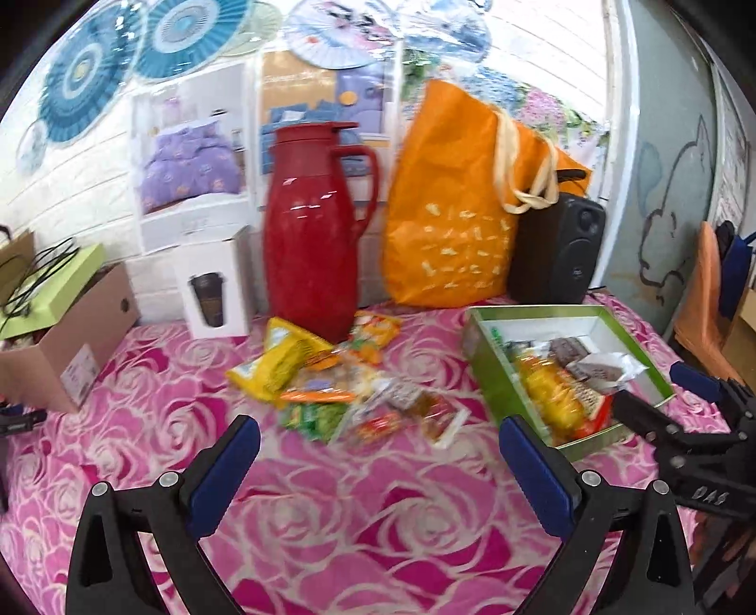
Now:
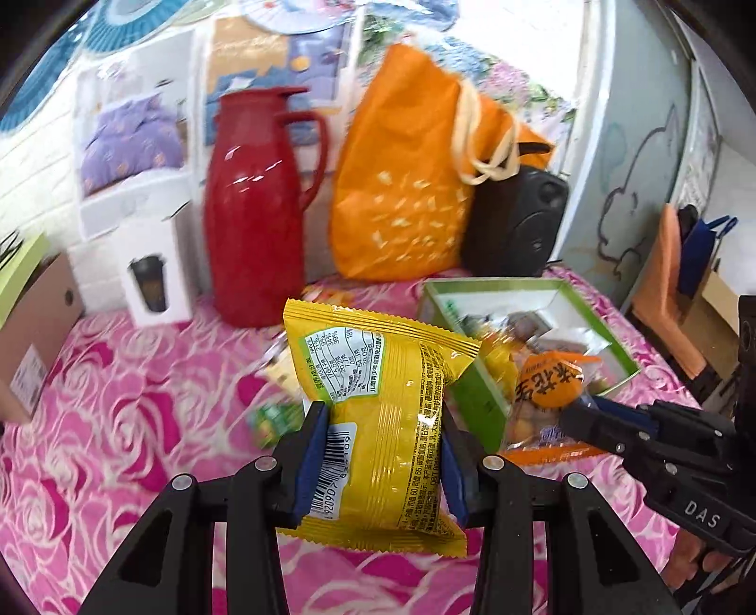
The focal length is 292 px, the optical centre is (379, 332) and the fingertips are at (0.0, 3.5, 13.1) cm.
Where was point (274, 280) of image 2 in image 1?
[329, 303]
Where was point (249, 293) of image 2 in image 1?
[305, 314]
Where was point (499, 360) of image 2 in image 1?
[538, 383]
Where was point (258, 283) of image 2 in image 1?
[314, 305]
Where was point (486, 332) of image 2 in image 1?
[527, 357]
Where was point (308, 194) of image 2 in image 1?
[362, 224]
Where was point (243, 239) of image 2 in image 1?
[300, 264]
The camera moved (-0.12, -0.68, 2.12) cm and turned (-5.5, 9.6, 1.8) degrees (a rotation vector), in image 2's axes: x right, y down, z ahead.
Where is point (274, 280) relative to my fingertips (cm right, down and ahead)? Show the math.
Match in image 1: (329, 303)
Lens distortion: small
Without the rotation = (329, 303) rotated by (5.5, -9.6, -1.8) degrees = (274, 275)
Shift in y = 275 - 280 = -5 px, too small to triangulate
Depth by eye: about 33.7 cm
Right of the camera: about -12.9 cm
Down from the camera: about -6.3 cm
Offset = (right, down, depth) - fingertips = (-12.9, -6.3, 33.7) - (0.0, 3.5, 13.1) = (-12.9, -9.8, 20.6) cm
Between the fingers? no
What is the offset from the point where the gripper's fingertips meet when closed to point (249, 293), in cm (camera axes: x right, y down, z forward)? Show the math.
Match in image 1: (305, 314)
Lens distortion: small
Without the rotation = (305, 314) rotated by (5.5, -9.6, -1.8) degrees = (248, 287)
Shift in y = 287 - 293 = -6 px, too small to triangulate
Depth by eye: about 32.8 cm
Right of the camera: about -15.9 cm
Down from the camera: about -4.8 cm
Offset = (right, down, depth) - fingertips = (-15.9, -4.8, 32.8) - (0.0, 3.5, 13.1) = (-15.9, -8.3, 19.7) cm
Between the fingers? no
